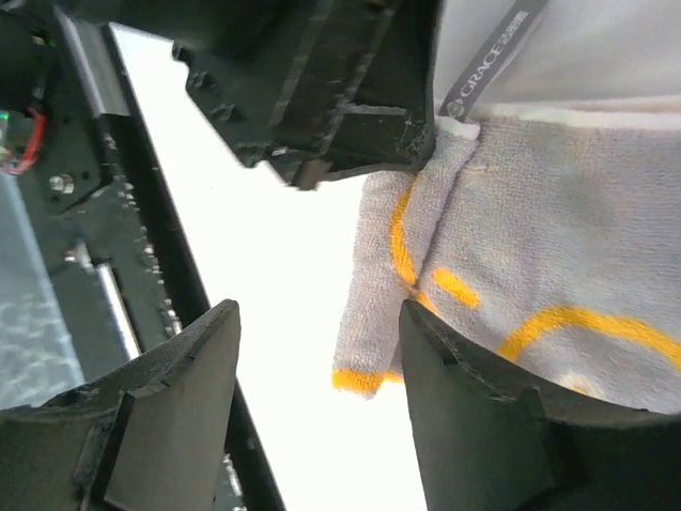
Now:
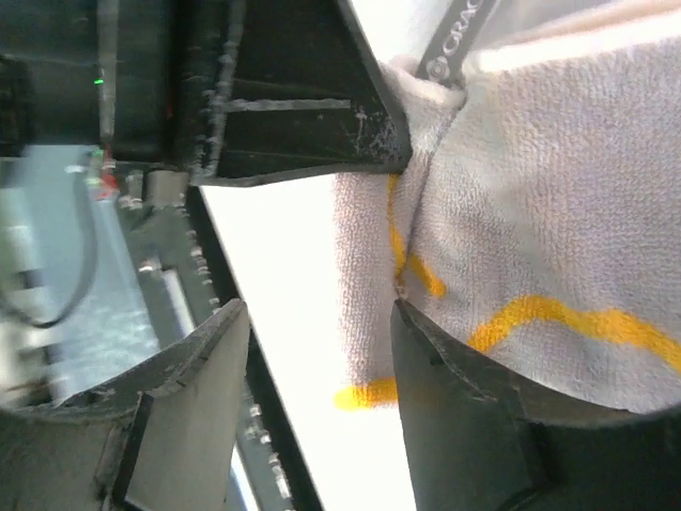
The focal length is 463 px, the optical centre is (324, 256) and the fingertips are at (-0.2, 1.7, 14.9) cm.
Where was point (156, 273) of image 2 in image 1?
[84, 265]
